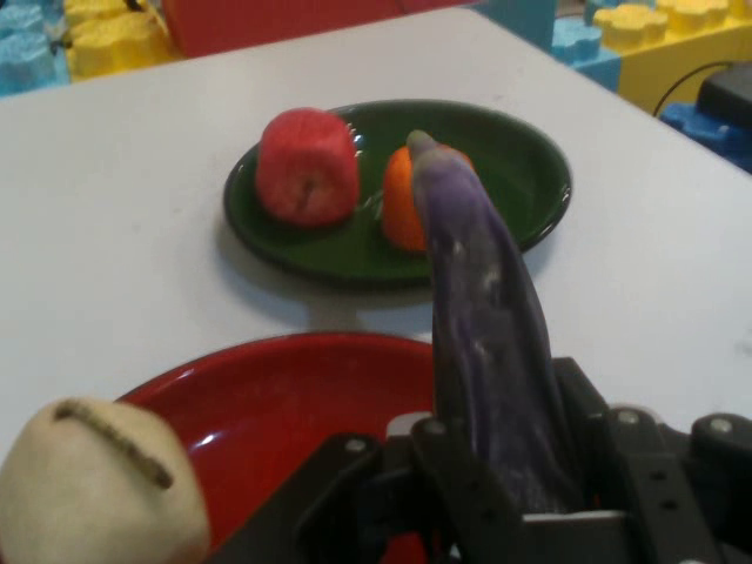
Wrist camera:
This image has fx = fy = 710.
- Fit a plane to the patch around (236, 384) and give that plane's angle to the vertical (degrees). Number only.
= 26
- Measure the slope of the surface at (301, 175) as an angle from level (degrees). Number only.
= 87
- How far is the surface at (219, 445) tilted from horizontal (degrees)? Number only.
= 21
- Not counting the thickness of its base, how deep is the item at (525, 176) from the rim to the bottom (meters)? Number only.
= 0.03
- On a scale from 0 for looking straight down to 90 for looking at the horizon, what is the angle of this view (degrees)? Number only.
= 51
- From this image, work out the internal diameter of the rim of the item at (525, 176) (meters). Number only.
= 0.20
